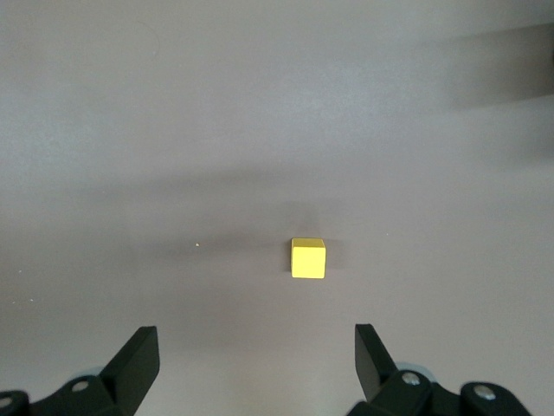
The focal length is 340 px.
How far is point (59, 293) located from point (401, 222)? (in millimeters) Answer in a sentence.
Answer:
The estimated distance from point (401, 222) to point (59, 293) is 594 mm.
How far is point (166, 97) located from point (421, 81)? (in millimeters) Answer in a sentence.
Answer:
The estimated distance from point (421, 81) to point (166, 97) is 384 mm.
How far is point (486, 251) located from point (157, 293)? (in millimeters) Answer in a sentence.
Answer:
The estimated distance from point (157, 293) to point (486, 251) is 557 mm.
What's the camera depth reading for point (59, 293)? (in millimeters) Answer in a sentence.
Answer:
Point (59, 293) lies at roughly 577 mm from the camera.
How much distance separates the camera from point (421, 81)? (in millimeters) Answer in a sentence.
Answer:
Point (421, 81) has a depth from the camera of 495 mm.
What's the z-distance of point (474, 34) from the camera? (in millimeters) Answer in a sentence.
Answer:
The camera sees point (474, 34) at a depth of 481 mm.
